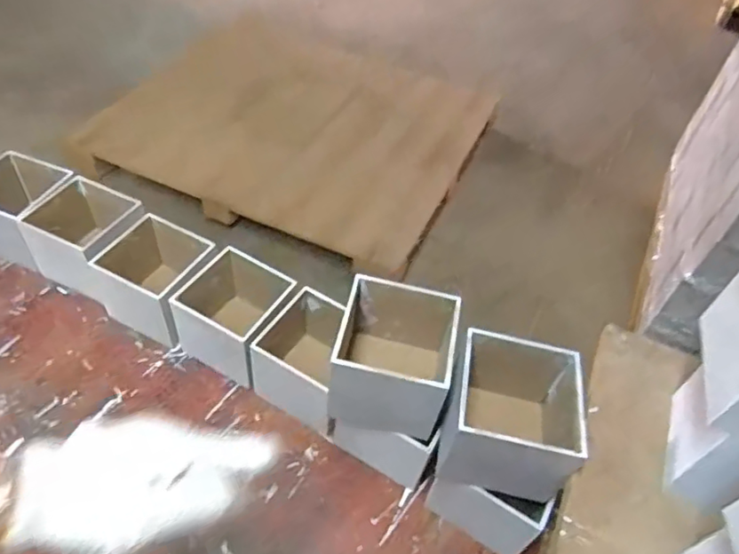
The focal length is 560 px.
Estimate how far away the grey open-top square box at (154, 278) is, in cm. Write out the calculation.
Edge pixels: (171, 222), (123, 325)
Physical size ≈ 15.3 cm
Size in pixels = sqrt((171 - 123)^2 + (325 - 222)^2) = 114 px
Depth = focal length * physical size / size in pixels = 560 * 15.3 / 114 = 75.2 cm
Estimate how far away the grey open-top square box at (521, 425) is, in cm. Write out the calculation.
Edge pixels: (537, 341), (503, 493)
Physical size ≈ 15.6 cm
Size in pixels = sqrt((537 - 503)^2 + (493 - 341)^2) = 156 px
Depth = focal length * physical size / size in pixels = 560 * 15.6 / 156 = 56.0 cm
